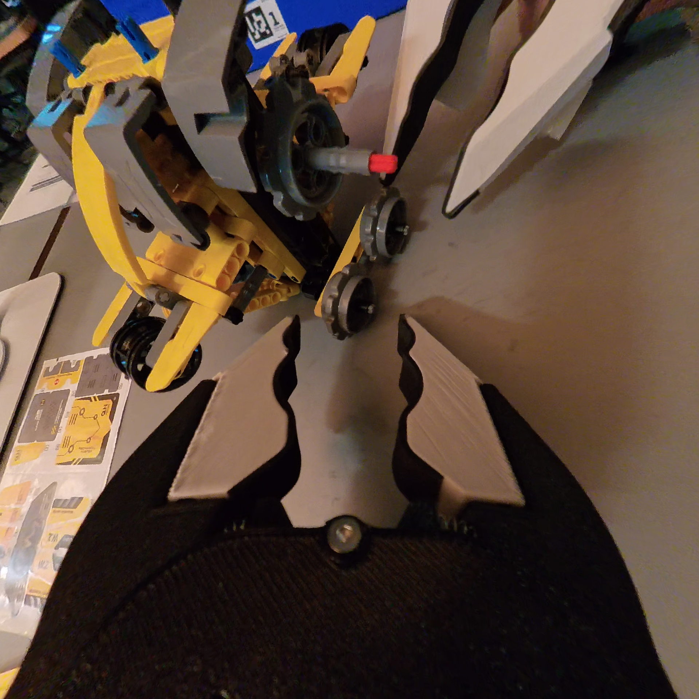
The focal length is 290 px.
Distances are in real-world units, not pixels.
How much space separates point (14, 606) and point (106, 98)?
12.05 inches

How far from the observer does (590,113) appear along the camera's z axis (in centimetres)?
16.3

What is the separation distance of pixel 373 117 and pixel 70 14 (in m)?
0.178

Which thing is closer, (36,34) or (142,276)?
(142,276)

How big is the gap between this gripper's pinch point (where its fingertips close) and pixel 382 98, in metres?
0.199

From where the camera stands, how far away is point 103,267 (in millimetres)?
298

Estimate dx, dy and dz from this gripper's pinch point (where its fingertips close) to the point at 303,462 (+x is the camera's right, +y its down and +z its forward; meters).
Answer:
(-0.025, 0.075, 0.004)

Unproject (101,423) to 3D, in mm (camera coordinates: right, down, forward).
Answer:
(-188, 56, 222)

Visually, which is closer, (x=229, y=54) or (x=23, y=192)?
(x=229, y=54)

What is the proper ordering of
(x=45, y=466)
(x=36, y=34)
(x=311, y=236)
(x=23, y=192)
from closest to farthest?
(x=311, y=236), (x=45, y=466), (x=23, y=192), (x=36, y=34)

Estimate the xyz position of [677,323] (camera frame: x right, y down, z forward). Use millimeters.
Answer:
(134, -11, 120)

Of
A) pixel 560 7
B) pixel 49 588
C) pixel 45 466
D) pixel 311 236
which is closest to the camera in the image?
pixel 560 7

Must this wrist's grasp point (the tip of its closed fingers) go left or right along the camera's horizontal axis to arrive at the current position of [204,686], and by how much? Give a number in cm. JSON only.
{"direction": "left", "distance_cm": 1.8}

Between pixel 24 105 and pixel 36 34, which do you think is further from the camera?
pixel 24 105

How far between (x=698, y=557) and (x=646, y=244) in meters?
0.124

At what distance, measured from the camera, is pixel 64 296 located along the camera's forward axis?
0.305 m

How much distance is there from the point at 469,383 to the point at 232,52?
0.350ft

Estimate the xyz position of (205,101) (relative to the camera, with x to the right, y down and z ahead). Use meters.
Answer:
(-0.035, -0.060, 0.072)

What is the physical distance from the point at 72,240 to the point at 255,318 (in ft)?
1.018

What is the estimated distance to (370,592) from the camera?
0.045 m

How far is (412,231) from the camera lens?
181 mm

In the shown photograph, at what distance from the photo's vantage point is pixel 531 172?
0.165m

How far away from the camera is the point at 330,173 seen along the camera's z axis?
0.107m

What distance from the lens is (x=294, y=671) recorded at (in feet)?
0.125

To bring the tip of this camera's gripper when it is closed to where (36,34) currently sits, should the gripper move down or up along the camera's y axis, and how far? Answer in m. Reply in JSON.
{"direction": "up", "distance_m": 1.385}

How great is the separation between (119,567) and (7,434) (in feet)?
1.113

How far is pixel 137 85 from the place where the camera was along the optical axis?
0.079 m
